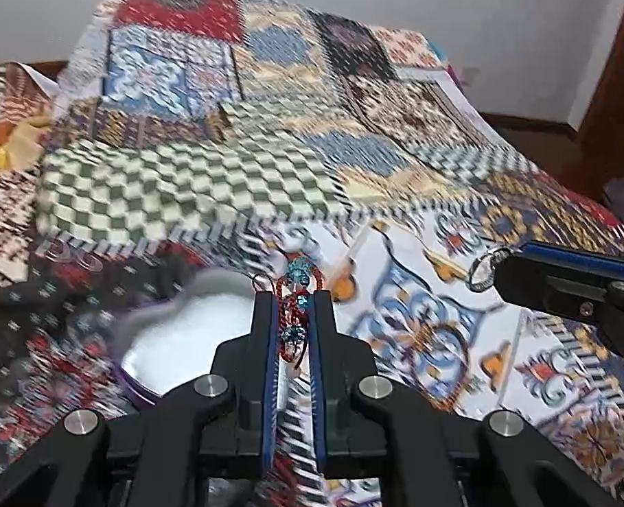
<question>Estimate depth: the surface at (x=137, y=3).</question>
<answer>~62.3 centimeters</answer>
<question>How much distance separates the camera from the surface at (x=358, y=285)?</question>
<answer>~29.7 centimeters</answer>
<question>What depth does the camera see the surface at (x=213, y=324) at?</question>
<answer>~24.1 centimeters</answer>
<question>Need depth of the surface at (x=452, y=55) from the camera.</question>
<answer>~164.4 centimeters</answer>
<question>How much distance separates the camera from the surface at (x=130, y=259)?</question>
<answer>~28.5 centimeters</answer>
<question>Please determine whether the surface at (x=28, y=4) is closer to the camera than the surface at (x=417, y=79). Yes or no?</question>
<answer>no</answer>
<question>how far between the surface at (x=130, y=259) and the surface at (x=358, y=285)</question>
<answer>~16.4 centimeters</answer>
